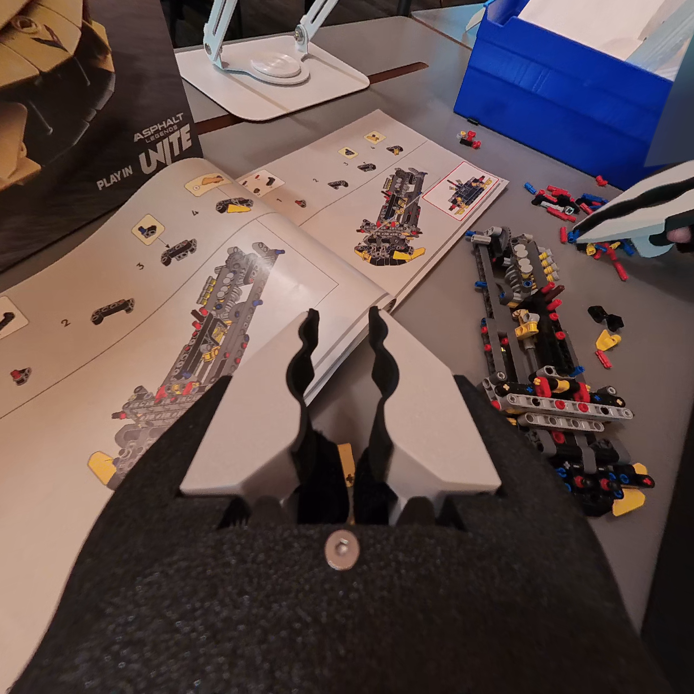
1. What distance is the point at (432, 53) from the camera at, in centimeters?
51.1 cm
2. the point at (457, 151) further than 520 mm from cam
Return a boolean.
False
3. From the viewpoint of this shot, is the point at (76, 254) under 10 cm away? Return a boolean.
False
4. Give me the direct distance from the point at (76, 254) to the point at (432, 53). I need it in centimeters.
64.2 cm
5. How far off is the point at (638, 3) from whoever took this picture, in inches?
14.8 in
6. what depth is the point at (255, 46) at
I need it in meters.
0.402 m
